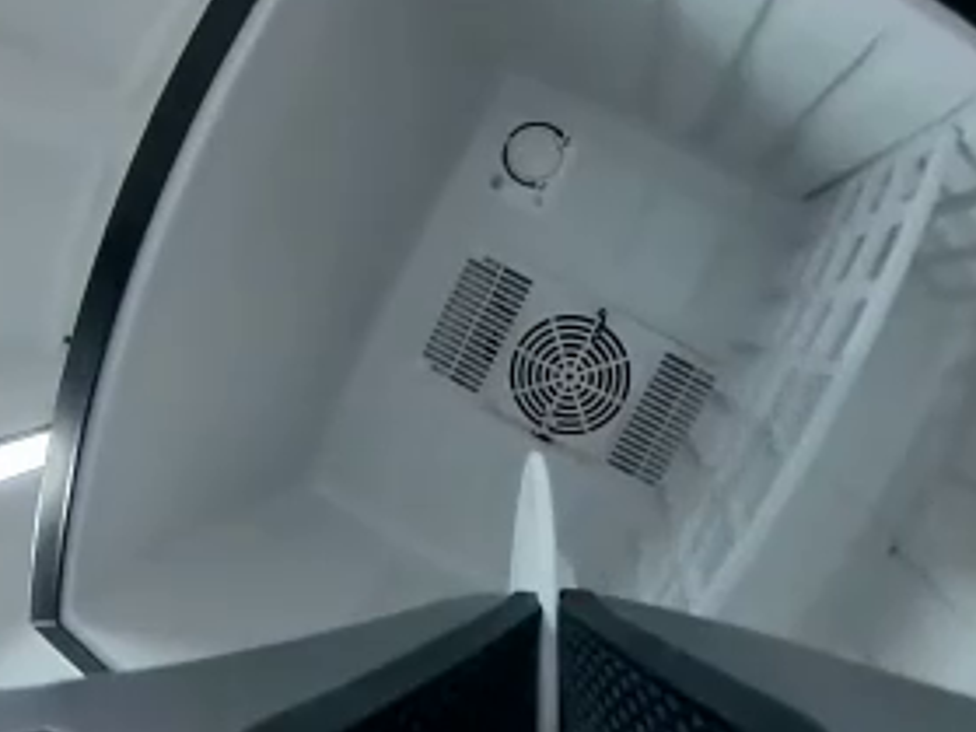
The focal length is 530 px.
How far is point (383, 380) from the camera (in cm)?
37.1
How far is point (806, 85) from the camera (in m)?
0.20
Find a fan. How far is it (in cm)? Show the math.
Location: (568, 369)
Edges: (510, 384), (628, 365)
Size in the image = sqrt((628 - 510)^2 + (384 - 365)^2) = 120 px
Physical size: about 8.2 cm
Distance from the camera = focal length * physical size / size in the image = 530 * 8.2 / 120 = 36.2 cm
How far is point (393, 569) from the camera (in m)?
0.35
